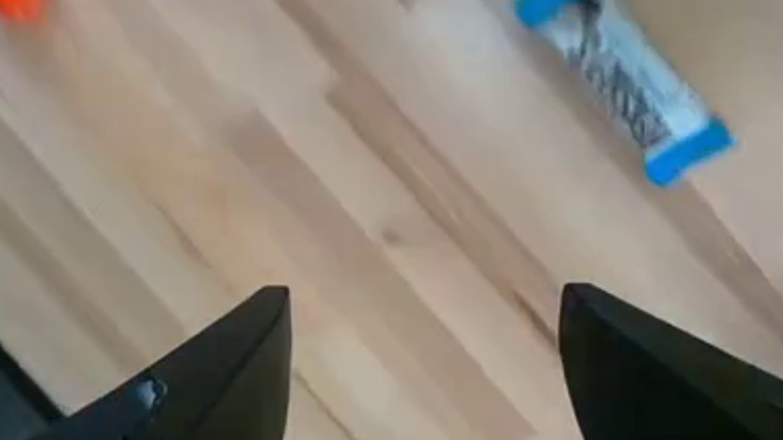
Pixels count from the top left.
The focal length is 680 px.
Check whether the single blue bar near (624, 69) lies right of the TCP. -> Yes.
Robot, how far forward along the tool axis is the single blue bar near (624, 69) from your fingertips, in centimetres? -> 16.2 cm.
